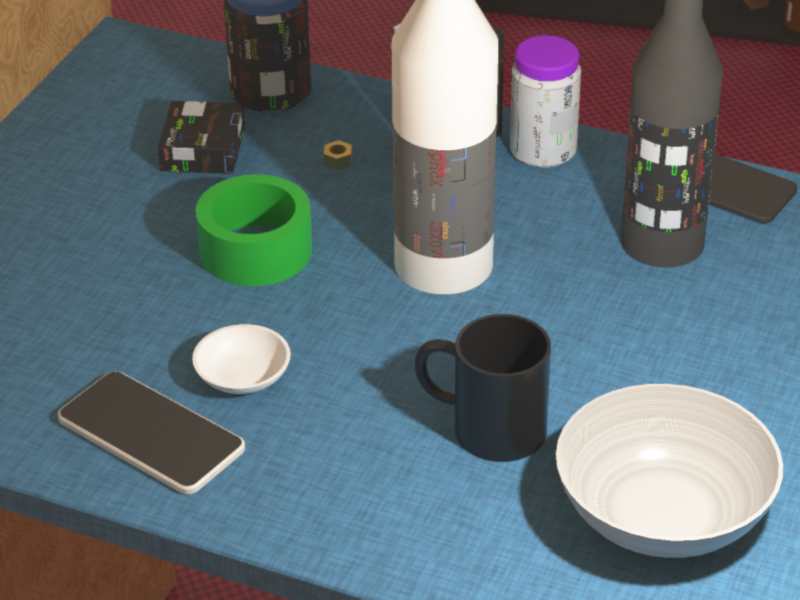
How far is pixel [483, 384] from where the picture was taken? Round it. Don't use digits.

one hundred sixty-two centimetres

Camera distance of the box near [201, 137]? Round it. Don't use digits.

one hundred ninety-seven centimetres

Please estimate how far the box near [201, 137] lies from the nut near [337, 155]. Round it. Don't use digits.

thirteen centimetres

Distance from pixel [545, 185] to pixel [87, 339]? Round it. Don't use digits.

forty-six centimetres

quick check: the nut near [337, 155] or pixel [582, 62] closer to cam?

the nut near [337, 155]

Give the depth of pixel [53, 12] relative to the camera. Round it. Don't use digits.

two hundred nine centimetres

